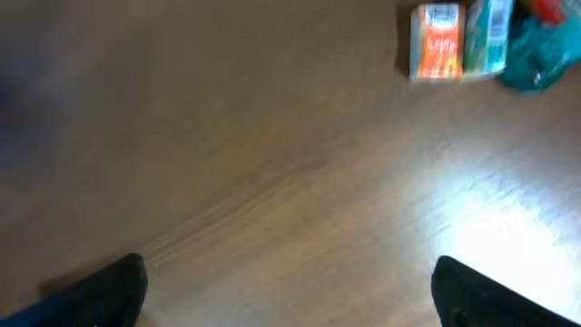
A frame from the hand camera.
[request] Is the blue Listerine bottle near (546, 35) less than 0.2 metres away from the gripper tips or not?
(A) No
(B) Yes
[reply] A
